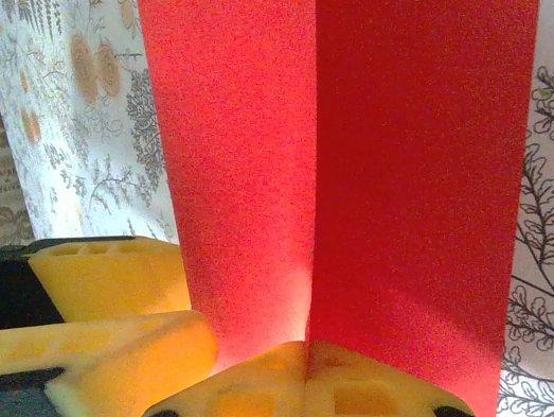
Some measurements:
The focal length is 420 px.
nearer the camera, point (x=436, y=267) or point (x=551, y=41) = point (x=551, y=41)
estimated 3D distance, the paper at (x=381, y=140) to point (x=147, y=134) = 6 in
point (x=147, y=134) behind point (x=154, y=397) (depth) = 4 in
the paper at (x=381, y=140) depth estimate = 3 in
farthest of point (x=454, y=303) and point (x=171, y=300) = point (x=171, y=300)
point-to-point distance point (x=551, y=41)–point (x=454, y=303) = 2 in
